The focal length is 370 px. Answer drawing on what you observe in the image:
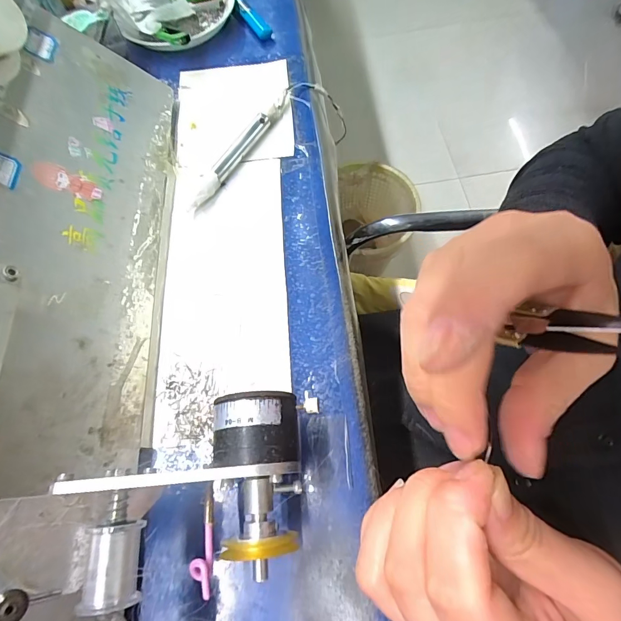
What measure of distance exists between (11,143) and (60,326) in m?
0.128

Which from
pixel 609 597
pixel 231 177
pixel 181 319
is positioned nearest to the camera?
pixel 609 597

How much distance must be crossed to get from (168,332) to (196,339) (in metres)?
0.022

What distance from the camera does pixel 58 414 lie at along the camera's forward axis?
0.213 meters

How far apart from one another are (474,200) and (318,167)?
1062 mm

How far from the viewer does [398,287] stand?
1.860 ft

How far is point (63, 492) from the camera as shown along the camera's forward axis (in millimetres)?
170

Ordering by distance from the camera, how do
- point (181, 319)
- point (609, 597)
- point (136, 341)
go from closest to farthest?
point (609, 597)
point (136, 341)
point (181, 319)

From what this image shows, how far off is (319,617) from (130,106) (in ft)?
1.313

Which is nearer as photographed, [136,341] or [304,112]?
[136,341]

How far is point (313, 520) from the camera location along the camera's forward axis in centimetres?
22.4

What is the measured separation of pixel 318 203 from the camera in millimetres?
316

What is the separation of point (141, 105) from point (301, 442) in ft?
1.044

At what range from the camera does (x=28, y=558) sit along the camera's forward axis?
15.7 cm

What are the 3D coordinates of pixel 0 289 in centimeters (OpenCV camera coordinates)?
(-15.2, -1.0, 18.2)

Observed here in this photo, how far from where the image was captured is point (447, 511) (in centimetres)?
11.5

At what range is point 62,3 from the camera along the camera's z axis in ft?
1.198

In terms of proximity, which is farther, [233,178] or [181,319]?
[233,178]

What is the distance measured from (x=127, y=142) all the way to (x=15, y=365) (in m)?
0.197

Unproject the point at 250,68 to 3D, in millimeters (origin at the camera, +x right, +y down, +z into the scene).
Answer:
(-64, -258, 395)

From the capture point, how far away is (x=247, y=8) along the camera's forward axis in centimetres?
41.7

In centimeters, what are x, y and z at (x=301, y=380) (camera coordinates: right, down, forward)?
(-0.6, 4.9, 26.0)
